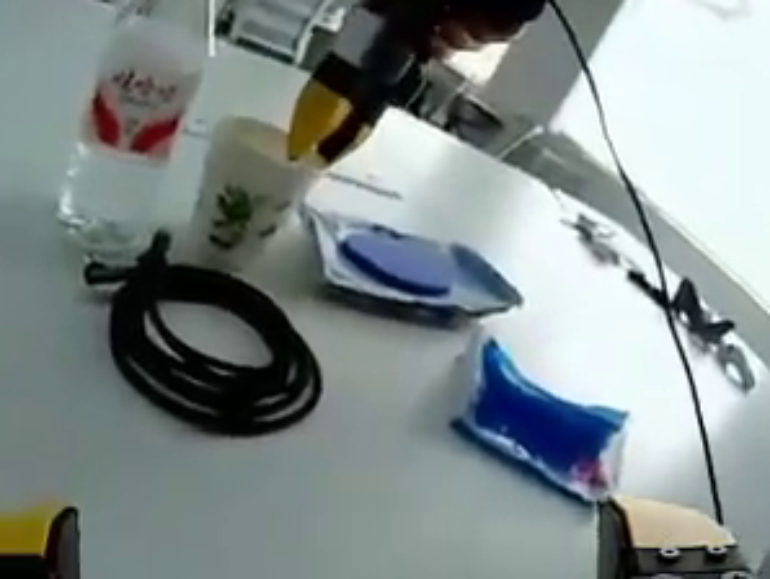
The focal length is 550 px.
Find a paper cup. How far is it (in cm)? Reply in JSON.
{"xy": [254, 187], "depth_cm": 30.9}
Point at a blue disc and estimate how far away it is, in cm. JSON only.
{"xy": [414, 264], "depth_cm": 45.7}
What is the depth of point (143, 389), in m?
0.226
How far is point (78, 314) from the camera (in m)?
0.246
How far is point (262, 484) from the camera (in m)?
0.219
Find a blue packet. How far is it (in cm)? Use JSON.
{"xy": [569, 443], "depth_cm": 33.5}
